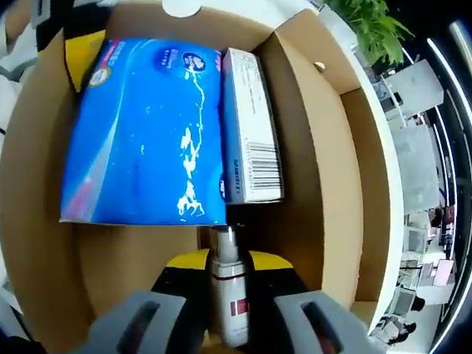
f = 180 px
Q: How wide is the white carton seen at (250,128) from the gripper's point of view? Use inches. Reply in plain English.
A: In reality, the white carton seen at (250,128) is 1.4 in wide.
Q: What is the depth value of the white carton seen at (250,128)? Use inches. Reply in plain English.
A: The depth of the white carton seen at (250,128) is 4.2 in.
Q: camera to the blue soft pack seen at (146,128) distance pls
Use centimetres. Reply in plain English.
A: In camera coordinates, the blue soft pack seen at (146,128) has a depth of 9.1 cm.
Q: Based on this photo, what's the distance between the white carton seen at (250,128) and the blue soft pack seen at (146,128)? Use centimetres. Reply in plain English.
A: Taking depth into account, the white carton seen at (250,128) and the blue soft pack seen at (146,128) are 6.3 cm apart.
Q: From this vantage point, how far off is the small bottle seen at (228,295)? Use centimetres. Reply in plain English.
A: The small bottle seen at (228,295) has a depth from the camera of 8.6 cm.
